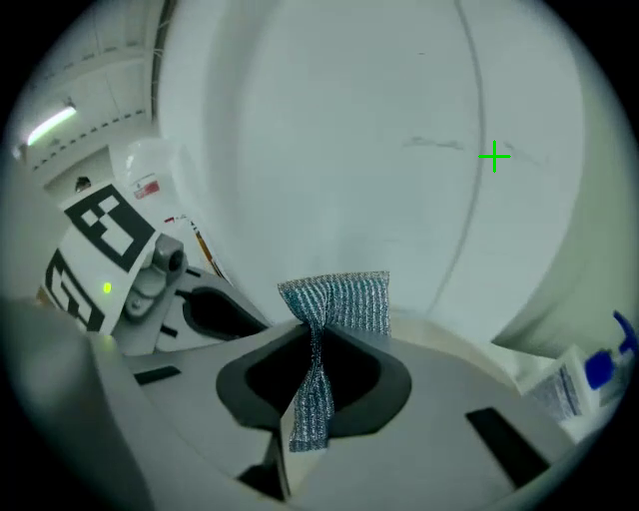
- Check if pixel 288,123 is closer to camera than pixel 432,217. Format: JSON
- {"answer": false}
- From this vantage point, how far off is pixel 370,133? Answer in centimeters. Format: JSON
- {"answer_cm": 11.0}
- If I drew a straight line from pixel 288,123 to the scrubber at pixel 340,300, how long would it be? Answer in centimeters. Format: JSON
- {"answer_cm": 21.0}
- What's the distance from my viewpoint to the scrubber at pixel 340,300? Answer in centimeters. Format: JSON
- {"answer_cm": 12.0}
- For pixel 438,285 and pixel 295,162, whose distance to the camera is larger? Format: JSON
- {"answer": "pixel 295,162"}
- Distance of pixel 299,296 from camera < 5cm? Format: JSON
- {"answer": false}
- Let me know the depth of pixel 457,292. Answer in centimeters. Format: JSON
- {"answer_cm": 11.9}
